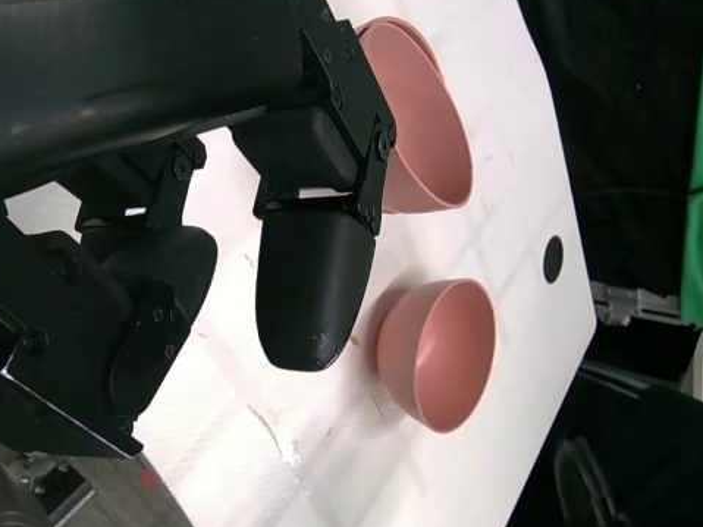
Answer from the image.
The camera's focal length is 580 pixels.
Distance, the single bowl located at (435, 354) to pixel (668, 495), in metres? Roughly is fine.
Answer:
0.61 m.
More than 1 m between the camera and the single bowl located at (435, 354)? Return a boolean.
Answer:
False
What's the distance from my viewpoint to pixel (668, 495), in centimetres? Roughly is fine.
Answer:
90 cm.
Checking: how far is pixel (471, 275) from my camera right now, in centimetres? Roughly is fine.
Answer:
57 cm.
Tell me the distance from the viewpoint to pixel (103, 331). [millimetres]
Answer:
91 mm.
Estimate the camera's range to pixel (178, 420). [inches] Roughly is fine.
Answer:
13 in.
